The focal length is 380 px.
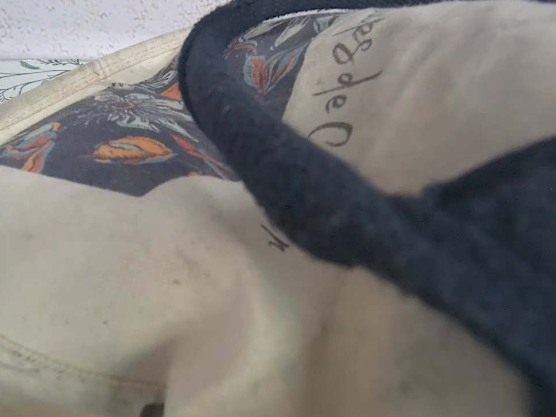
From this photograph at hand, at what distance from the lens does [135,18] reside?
0.477 m

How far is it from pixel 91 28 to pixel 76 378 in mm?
485

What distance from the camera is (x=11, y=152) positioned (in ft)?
0.468

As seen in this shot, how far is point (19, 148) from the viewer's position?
145mm

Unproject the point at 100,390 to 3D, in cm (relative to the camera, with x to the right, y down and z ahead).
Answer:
(-4.5, 4.3, 9.0)

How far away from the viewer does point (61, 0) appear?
41.5cm

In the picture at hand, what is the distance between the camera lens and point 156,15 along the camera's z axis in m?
0.490

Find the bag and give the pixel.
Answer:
(78, 282)

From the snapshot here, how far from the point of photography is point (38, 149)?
0.143 metres

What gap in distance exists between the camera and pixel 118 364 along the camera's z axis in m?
0.091

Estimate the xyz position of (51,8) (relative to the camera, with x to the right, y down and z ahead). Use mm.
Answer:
(-271, -227, 414)

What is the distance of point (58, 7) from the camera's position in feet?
1.369
